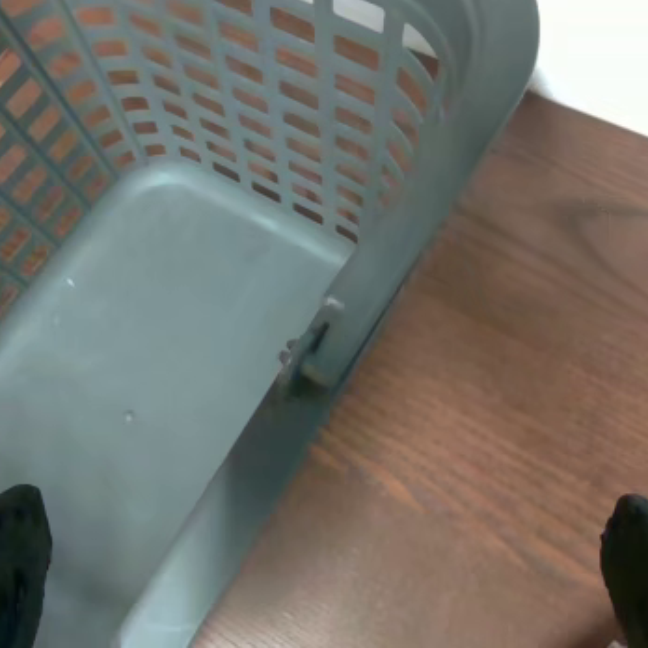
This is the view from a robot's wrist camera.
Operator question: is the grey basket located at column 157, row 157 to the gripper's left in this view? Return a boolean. true
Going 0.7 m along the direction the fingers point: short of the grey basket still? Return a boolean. false
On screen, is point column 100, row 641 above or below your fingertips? below
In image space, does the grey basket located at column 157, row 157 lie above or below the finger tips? above
